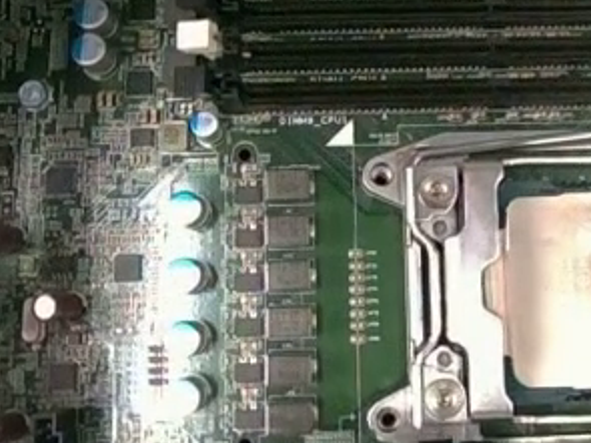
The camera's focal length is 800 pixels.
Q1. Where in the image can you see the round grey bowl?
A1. I don't see the round grey bowl anywhere in the frame.

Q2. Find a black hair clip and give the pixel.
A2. This image doesn't seem to have a black hair clip in it.

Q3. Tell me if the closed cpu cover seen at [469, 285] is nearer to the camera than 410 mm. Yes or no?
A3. yes

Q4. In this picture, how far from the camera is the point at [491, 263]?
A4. 176 mm.

